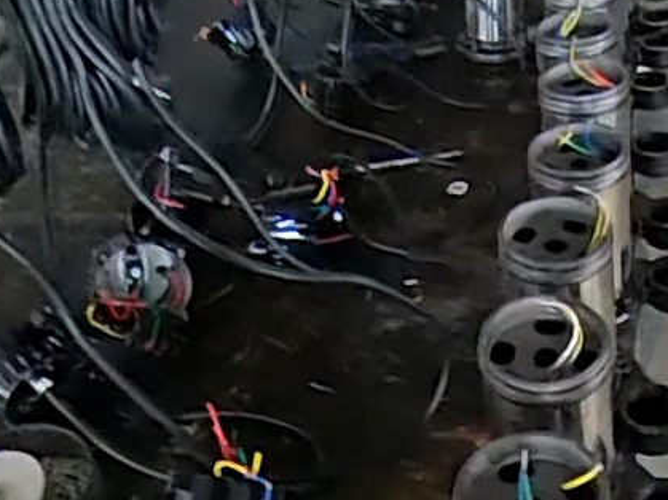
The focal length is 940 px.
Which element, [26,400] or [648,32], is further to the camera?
[648,32]

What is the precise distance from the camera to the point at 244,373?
3.045ft

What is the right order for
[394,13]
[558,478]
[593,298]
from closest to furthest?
[558,478] < [593,298] < [394,13]

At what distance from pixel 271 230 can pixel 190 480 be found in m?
0.335

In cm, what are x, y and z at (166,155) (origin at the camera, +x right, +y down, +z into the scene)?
(-17.6, -10.2, 105.2)

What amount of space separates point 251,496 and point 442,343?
0.900 ft

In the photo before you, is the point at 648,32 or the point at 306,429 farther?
the point at 648,32

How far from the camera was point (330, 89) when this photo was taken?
124.2cm

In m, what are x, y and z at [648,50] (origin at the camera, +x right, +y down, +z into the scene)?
(0.423, -0.272, 1.230)

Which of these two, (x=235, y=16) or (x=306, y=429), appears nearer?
(x=306, y=429)

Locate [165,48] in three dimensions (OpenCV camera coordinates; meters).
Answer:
(-0.245, -0.298, 1.444)

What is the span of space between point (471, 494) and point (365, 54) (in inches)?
35.41

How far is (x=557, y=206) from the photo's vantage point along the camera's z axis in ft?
2.452

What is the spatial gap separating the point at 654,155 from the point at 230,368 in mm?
524

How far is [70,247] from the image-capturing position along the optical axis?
1143mm

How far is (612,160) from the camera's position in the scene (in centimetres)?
80.8

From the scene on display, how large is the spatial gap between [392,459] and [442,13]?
2.500ft

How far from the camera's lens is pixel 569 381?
594 mm

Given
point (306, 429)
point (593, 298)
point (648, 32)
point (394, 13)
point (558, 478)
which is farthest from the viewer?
point (394, 13)

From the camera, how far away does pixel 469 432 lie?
817mm

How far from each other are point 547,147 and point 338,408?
0.305m

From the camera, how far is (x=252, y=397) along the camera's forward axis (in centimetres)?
90.5

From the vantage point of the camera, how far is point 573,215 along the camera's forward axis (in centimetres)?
74.4
